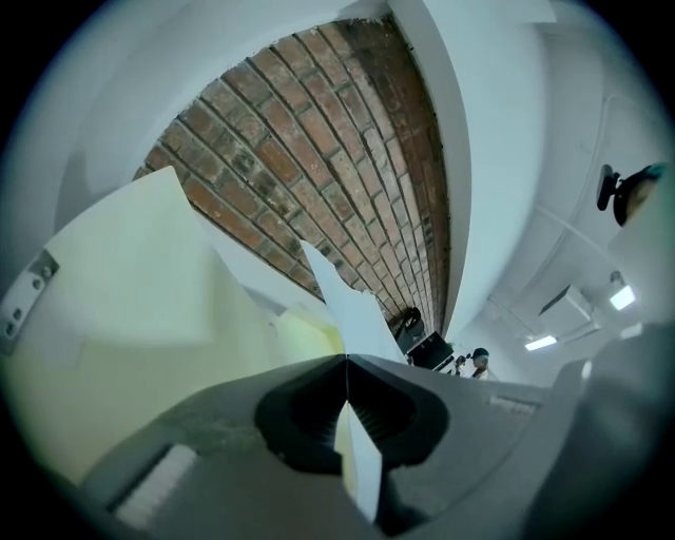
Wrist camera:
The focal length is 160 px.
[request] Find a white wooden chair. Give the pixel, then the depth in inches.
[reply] There isn't a white wooden chair in this view.
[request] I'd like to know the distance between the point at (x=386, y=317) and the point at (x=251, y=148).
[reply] 40.6 inches
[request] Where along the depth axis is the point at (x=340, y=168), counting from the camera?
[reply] 14.3 inches
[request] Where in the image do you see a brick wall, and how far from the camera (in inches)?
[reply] (x=317, y=158), 12.9 inches
